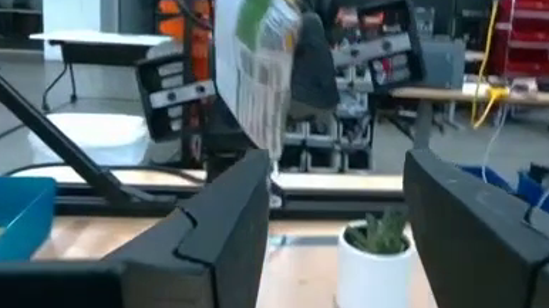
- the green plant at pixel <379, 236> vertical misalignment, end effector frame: 23.9 centimetres down
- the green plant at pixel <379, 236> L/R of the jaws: right
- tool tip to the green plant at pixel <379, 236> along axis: 28.0 centimetres
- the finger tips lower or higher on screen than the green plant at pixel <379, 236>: higher
